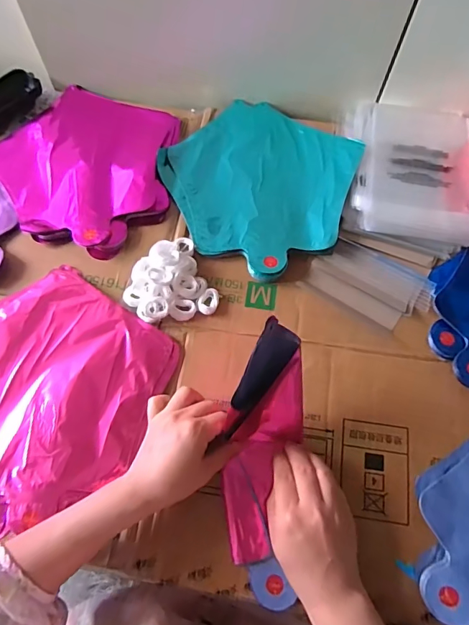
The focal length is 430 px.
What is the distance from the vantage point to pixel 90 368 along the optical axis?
0.44 metres

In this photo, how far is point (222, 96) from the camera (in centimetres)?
63.7

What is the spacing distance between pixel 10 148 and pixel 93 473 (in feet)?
1.48

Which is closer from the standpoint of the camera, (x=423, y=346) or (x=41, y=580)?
(x=41, y=580)

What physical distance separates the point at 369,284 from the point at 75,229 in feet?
1.14

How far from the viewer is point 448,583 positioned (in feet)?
1.24

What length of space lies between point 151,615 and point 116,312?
0.29 m

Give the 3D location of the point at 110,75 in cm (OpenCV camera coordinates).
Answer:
(-17.7, -33.7, 61.6)

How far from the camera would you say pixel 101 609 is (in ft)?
1.43

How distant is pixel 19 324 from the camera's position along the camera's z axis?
0.46 m

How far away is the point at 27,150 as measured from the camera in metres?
0.57

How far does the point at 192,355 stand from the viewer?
463 mm

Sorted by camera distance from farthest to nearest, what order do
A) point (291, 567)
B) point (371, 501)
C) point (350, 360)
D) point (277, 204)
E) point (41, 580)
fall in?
point (277, 204)
point (350, 360)
point (371, 501)
point (291, 567)
point (41, 580)

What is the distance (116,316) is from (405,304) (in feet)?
1.05

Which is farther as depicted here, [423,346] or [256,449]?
[423,346]

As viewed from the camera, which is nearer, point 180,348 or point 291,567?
point 291,567

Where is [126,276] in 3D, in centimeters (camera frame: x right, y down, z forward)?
(-12.7, -4.2, 50.3)

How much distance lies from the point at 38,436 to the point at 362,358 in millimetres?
341

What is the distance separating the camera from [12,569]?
0.31 metres

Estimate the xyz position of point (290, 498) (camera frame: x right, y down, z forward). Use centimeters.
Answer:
(4.9, 16.2, 37.3)

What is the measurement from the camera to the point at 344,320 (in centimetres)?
48.0

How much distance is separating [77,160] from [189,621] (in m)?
0.57

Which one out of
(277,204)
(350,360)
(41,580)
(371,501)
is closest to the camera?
(41,580)
